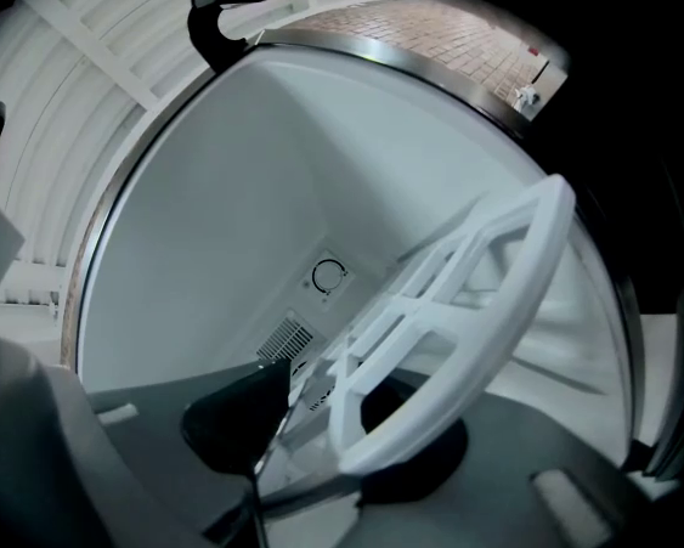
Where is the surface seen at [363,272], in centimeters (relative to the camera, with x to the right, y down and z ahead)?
(2.9, -0.2, 23.9)

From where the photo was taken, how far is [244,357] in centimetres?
24.3

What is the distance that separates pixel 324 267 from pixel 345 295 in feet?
0.15

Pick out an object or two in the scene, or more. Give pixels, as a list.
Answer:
- shelf (471, 295)

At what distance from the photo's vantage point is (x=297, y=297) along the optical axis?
245mm

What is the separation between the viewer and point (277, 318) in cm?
24.5

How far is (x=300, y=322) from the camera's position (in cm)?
24.3

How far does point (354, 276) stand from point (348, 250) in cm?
3.4

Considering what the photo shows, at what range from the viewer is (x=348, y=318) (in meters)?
0.24

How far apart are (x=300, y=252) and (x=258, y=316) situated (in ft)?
0.37

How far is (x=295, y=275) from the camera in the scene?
0.805 feet

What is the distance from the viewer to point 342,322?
24.0 centimetres

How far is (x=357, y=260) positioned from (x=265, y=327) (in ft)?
0.53

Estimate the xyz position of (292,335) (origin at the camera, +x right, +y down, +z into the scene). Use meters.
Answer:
(-0.069, 0.087, 0.243)

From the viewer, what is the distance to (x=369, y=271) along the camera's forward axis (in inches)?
9.28

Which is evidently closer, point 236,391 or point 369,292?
point 236,391
